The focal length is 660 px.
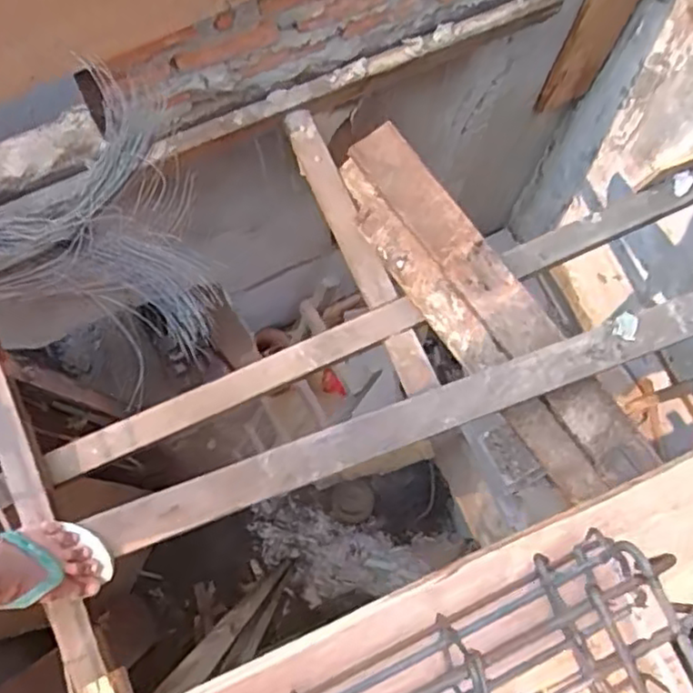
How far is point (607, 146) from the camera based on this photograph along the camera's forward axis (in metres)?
1.960

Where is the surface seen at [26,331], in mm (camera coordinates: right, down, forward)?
(-854, -40, 1777)

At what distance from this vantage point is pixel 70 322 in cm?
175.3

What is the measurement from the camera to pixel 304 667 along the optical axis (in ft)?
2.473

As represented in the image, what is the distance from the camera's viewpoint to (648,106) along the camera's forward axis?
1.701m

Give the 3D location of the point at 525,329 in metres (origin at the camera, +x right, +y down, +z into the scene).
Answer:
(0.311, -0.029, 1.158)

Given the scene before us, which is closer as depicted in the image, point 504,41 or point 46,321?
point 504,41

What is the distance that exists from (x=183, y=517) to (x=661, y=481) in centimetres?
66.8

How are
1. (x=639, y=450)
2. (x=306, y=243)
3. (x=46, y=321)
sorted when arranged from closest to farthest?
(x=639, y=450), (x=46, y=321), (x=306, y=243)

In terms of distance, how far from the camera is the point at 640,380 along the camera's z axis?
2.284m

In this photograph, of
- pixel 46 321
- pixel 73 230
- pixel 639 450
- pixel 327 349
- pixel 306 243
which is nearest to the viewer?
pixel 73 230

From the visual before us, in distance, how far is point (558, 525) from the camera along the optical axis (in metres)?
0.781

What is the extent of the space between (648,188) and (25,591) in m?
1.289

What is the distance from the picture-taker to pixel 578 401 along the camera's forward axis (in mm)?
1152

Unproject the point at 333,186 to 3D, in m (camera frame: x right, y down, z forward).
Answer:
(-0.025, -0.304, 1.268)

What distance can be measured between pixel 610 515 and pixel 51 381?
2140 millimetres

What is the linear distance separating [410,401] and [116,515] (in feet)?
1.584

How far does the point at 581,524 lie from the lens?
778 mm

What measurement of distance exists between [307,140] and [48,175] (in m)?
0.492

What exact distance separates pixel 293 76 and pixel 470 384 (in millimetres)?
683

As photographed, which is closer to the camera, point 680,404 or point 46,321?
point 46,321

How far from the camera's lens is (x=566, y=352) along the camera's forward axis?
43.26 inches
